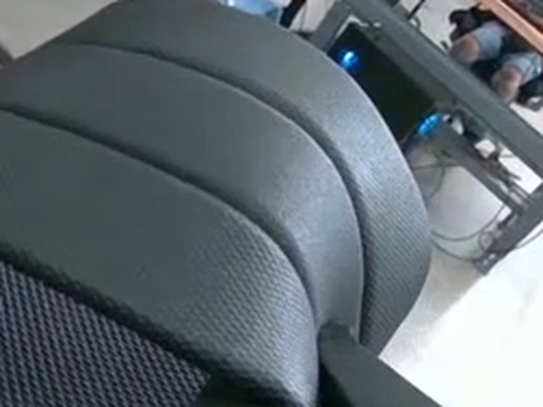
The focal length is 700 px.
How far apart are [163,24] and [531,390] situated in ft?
8.982

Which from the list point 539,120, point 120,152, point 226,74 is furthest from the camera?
point 539,120

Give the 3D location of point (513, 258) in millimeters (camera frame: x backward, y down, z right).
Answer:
(-3386, 266, 1150)

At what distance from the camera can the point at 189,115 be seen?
120 millimetres

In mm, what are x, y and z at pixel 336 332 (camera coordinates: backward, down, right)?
(-104, 19, 10)

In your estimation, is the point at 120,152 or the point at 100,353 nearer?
the point at 100,353

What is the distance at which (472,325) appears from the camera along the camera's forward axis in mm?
2696

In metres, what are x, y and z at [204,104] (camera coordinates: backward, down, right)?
(-0.124, -0.017, -0.012)

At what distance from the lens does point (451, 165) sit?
3.325 meters

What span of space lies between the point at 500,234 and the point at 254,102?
127.88 inches

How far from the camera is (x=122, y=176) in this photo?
0.104 metres

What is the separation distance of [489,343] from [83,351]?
9.094 ft

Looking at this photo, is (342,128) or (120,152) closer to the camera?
(120,152)

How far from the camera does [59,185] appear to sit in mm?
100

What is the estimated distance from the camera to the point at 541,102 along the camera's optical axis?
10.121ft

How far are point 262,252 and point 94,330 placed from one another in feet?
0.089

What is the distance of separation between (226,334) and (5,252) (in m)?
0.031

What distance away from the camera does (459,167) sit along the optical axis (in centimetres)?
346.4

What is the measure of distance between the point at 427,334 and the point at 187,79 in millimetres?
2452

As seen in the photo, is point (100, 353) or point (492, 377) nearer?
point (100, 353)

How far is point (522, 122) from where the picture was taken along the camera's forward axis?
298.0cm

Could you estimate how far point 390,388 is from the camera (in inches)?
3.24

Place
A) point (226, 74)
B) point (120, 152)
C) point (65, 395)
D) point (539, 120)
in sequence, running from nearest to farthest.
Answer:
1. point (65, 395)
2. point (120, 152)
3. point (226, 74)
4. point (539, 120)
